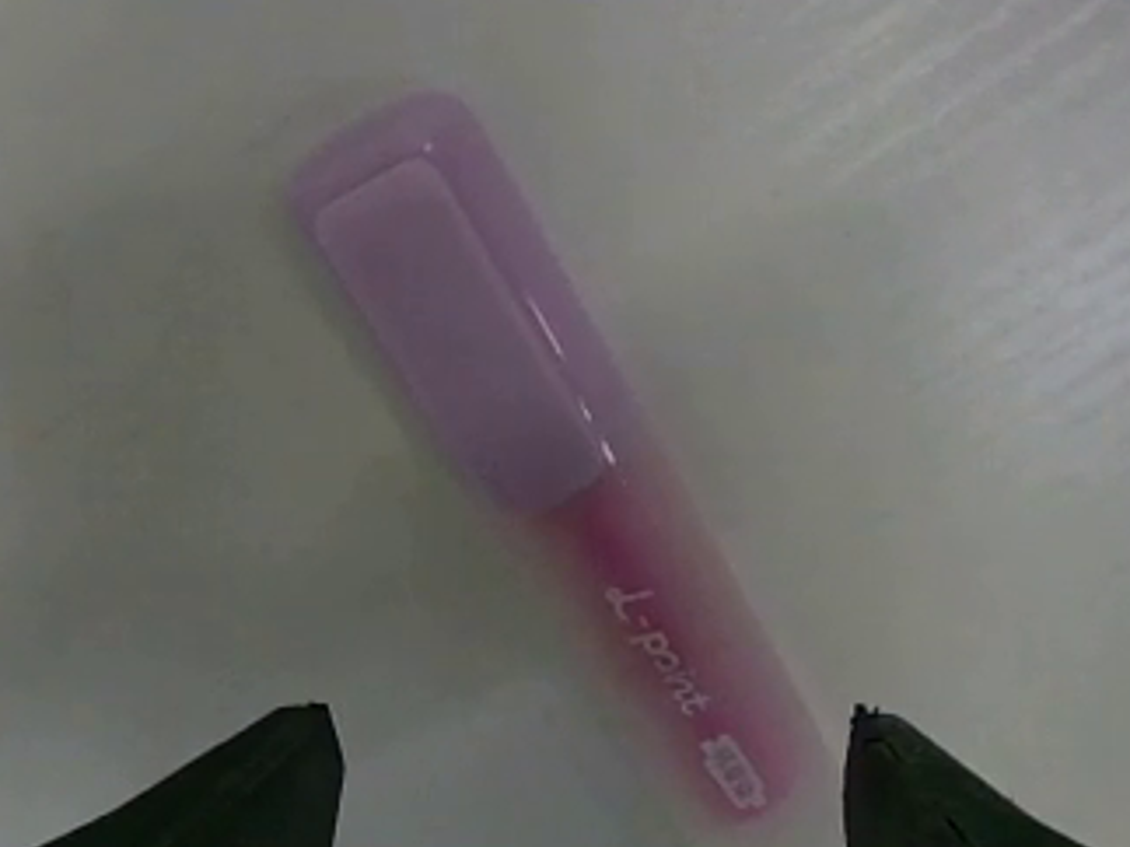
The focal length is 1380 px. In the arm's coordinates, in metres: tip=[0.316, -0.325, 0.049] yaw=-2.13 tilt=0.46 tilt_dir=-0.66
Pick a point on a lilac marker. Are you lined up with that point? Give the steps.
Lilac marker: pixel (561, 512)
Spot straight below the gripper: (574, 637)
Error right in the picture ≈ -0.001 m
Error up in the picture ≈ 0.018 m
Picture right, in the arm's axes = (cos(yaw), sin(yaw)) = (cos(-2.13), sin(-2.13)) = (-0.531, -0.848)
Picture up, in the arm's axes = (-sin(yaw), cos(yaw)) = (0.848, -0.531)
Move = error right · picture right + error up · picture up = -0.001 · (-0.531, -0.848) + 0.018 · (0.848, -0.531) = (0.016, -0.009) m
Target = tip + move = (0.316, -0.325) + (0.016, -0.009) = (0.332, -0.334) m
Length of the move = √(0.016² + (-0.009)²) = 0.018 m
Lined up (within 0.02 m)? 0.018 < 0.02, so yes
